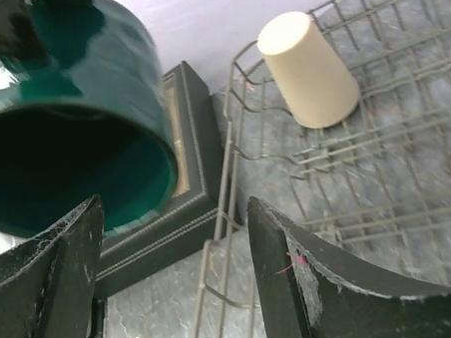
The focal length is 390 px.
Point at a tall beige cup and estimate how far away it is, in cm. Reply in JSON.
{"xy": [318, 88], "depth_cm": 43.9}
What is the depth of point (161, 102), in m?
0.16
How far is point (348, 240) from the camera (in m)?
0.38
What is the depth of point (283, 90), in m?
0.46
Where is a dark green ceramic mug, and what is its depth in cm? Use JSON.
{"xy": [50, 132], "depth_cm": 20.4}
